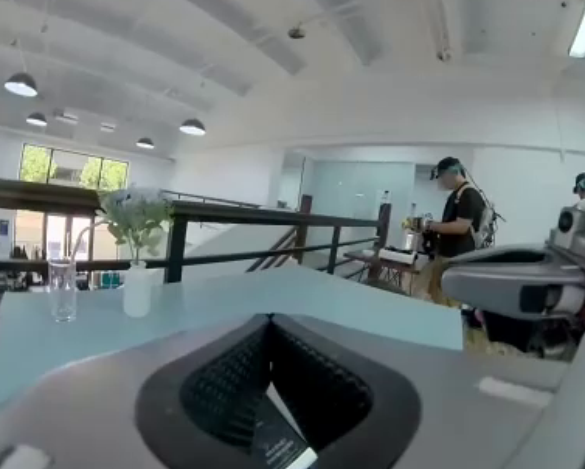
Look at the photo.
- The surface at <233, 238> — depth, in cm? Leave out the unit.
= 275.3
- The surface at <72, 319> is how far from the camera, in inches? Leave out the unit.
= 14.5
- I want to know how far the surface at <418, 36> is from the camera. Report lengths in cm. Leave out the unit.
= 231.4
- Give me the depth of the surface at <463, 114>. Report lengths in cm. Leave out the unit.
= 247.6
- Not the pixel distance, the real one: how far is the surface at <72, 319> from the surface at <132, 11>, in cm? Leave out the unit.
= 436.4
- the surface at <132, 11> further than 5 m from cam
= no
